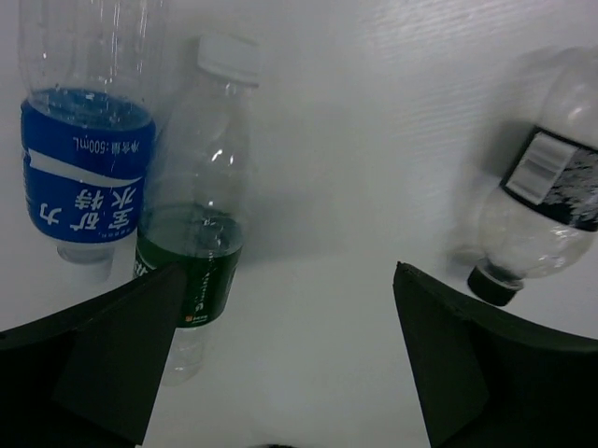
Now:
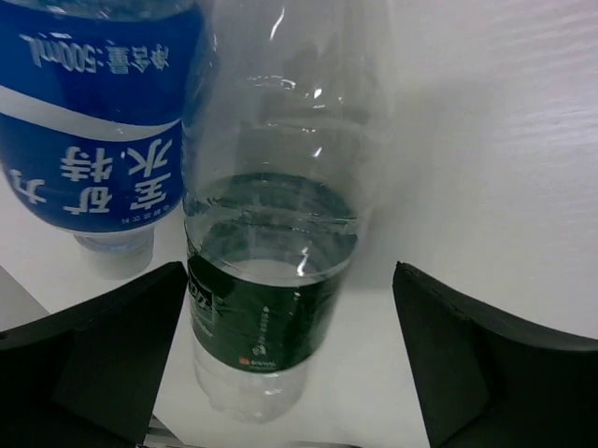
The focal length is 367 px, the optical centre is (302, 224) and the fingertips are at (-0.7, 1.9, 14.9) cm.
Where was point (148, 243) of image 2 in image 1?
[108, 260]
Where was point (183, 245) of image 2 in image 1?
[132, 256]
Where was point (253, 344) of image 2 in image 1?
[196, 303]
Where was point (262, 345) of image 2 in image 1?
[202, 302]
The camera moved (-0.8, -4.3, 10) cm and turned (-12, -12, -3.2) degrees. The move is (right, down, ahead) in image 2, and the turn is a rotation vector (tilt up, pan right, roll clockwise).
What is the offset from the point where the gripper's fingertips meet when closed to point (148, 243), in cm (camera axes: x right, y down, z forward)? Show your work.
Same point in image 1: (108, 260)
Lens distortion: small
Without the rotation = (108, 260) rotated by (12, 12, 3.2) degrees = (198, 175)
Parallax in y = 175 - 243 = -68 px
Pixels from centre = 175 - 224 = -49 px
Depth = (focal length * move down - pixels from centre * move ahead) / parallax = (367 * (-4.3) - (-49) * 10) / (-68) = (-1578.1 - (-490)) / (-68) = -1088.1 / (-68) = 16.0 cm
Right of the camera = (x - centre x) * depth / focal length = (148 - 302) * 16.0 / 367 = -6.7 cm
Down from the camera = (y - centre y) * depth / focal length = (243 - 224) * 16.0 / 367 = 0.8 cm
Offset = (right, down, depth) - fingertips = (-6.7, 0.8, 16.0) - (-0.7, 1.9, 14.9) = (-6.0, -1.1, 1.1) cm
Is that point where the fingertips would close? no
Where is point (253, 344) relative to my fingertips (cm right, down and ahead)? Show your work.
Same point in image 1: (196, 303)
Lens distortion: small
Without the rotation = (196, 303) rotated by (12, 12, 3.2) degrees = (275, 220)
Parallax in y = 220 - 344 = -124 px
Pixels from centre = 220 - 224 = -4 px
Depth = (focal length * move down - pixels from centre * move ahead) / parallax = (367 * (-4.3) - (-4) * 10) / (-124) = (-1578.1 - (-40)) / (-124) = -1538.1 / (-124) = 12.4 cm
Right of the camera = (x - centre x) * depth / focal length = (253 - 302) * 12.4 / 367 = -1.7 cm
Down from the camera = (y - centre y) * depth / focal length = (344 - 224) * 12.4 / 367 = 4.1 cm
Offset = (right, down, depth) - fingertips = (-1.7, 4.1, 12.4) - (-0.7, 1.9, 14.9) = (-1.0, 2.2, -2.5) cm
Is that point where the fingertips would close? maybe
